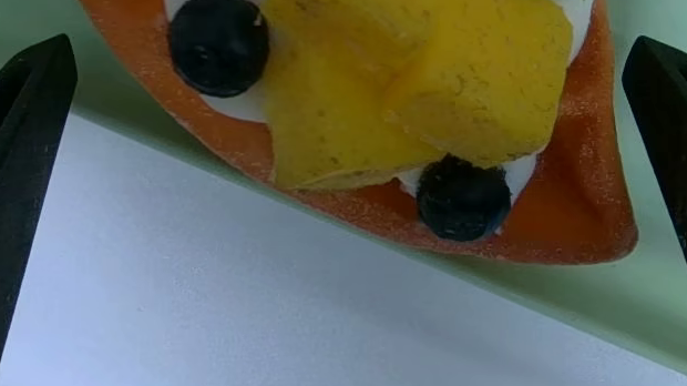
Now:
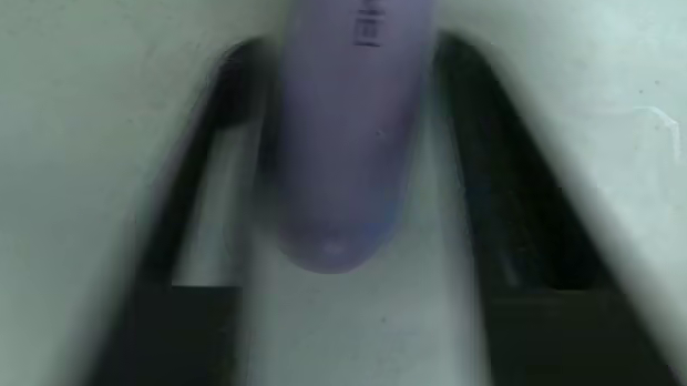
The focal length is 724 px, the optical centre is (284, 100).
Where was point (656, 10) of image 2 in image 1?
out of view
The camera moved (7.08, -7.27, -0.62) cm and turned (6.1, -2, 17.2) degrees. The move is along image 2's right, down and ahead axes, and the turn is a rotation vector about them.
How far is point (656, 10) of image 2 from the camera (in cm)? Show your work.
Same point in image 1: out of view, so can't triangulate
Estimated depth: about 12.3 cm
